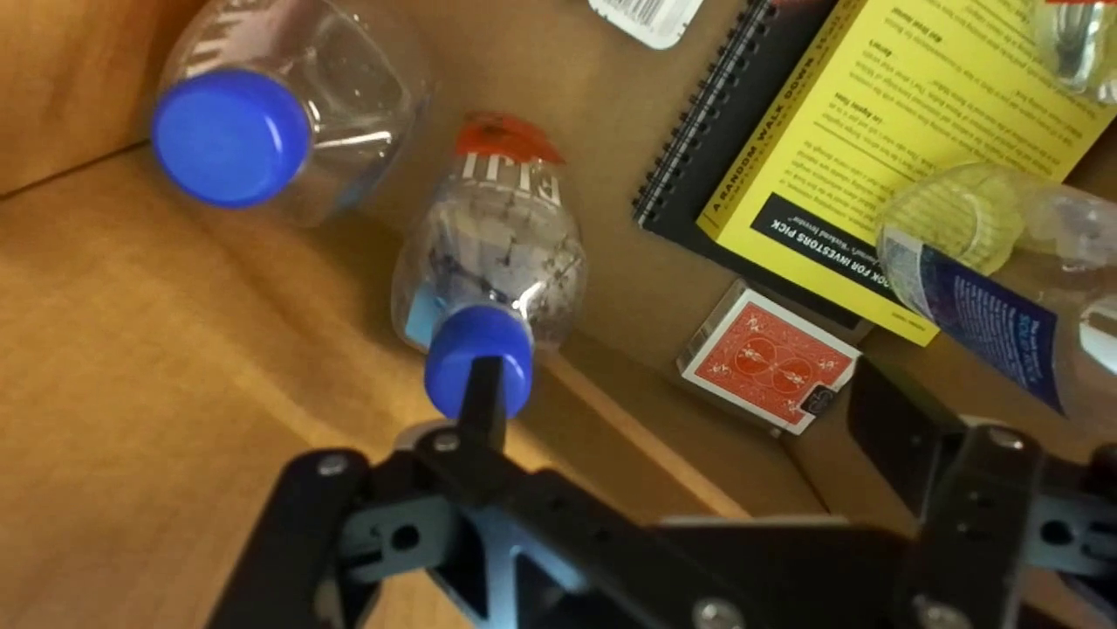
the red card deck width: 6.6 cm
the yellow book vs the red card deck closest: the yellow book
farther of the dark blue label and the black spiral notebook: the black spiral notebook
